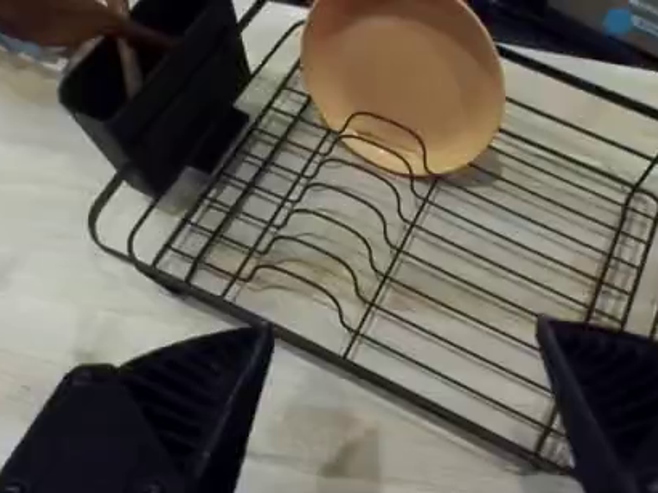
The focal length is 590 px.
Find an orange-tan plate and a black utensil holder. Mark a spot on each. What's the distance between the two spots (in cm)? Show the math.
Orange-tan plate: at (398, 55), depth ≈ 47.2 cm
Black utensil holder: at (162, 130), depth ≈ 43.7 cm
Difference in the image plane ≈ 18.9 cm
Depth difference = 47.2 - 43.7 = 3.5 cm
Distance = √(difference in the image plane² + depth difference²) = √(18.9² + 3.5²) = 19.2 cm
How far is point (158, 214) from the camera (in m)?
0.505
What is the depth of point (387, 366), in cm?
46.4
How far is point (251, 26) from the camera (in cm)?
59.4
